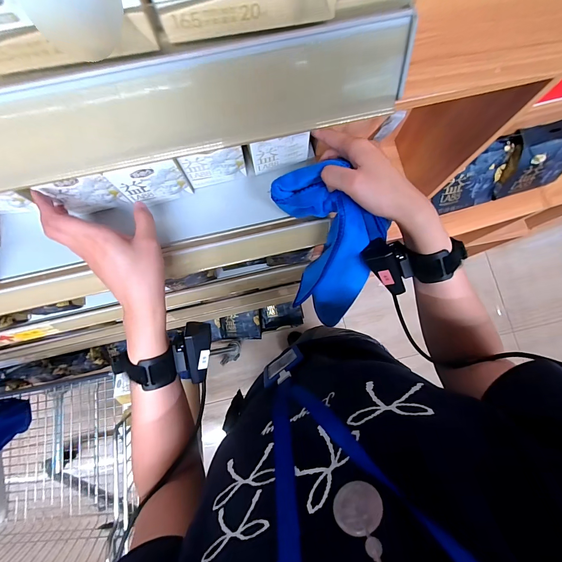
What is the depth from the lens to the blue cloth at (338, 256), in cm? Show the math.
Edges: (331, 159), (330, 326)
Actual size across the line of sight ≈ 21.8 cm
Size in pixels = √((331 - 330)² + (326 - 159)²) = 167 px
Focal length ≈ 300 px
Distance from the camera = focal length · actual size / size in pixels = 300 · 21.8 / 167 = 39.2 cm
